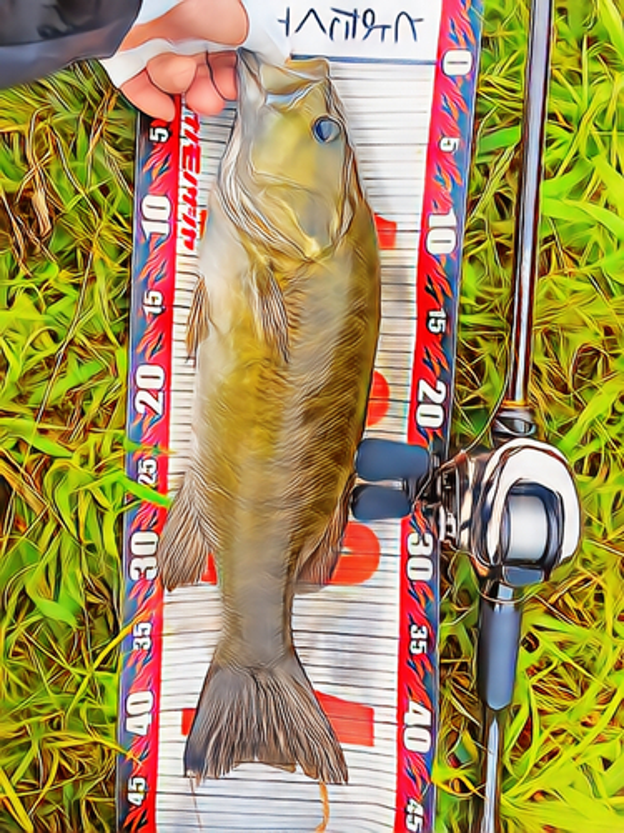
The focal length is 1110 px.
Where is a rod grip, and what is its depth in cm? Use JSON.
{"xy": [498, 650], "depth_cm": 65.7}
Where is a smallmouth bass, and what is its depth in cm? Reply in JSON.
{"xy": [273, 412], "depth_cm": 66.7}
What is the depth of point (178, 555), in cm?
70.4
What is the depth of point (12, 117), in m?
0.694
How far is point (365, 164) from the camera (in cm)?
68.7
